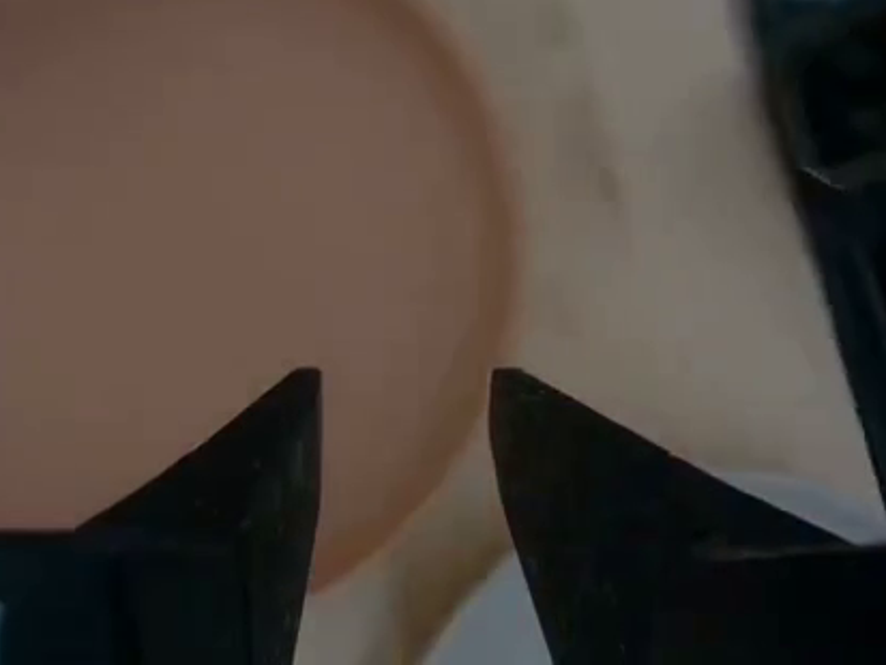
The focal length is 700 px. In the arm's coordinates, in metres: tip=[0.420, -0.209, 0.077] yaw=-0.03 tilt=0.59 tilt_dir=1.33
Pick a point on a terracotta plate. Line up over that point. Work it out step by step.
Terracotta plate: pixel (114, 189)
Spot straight below the gripper: (365, 421)
Offset right in the image ≈ -0.061 m
Offset up in the image ≈ 0.054 m
Image right, in the arm's axes = (cos(yaw), sin(yaw)) = (cos(-0.03), sin(-0.03)) = (1.000, -0.030)
Image up, in the arm's axes = (-sin(yaw), cos(yaw)) = (0.030, 1.000)
Move = offset right × image right + offset up × image up = -0.061 × (1.000, -0.030) + 0.054 × (0.030, 1.000) = (-0.059, 0.056) m
Goal = tip + move = (0.420, -0.209) + (-0.059, 0.056) = (0.361, -0.153) m
Length of the move = √((-0.059)² + 0.056²) = 0.081 m
Lined up before the move (within 0.02 m)? 0.081 ≥ 0.02, so no
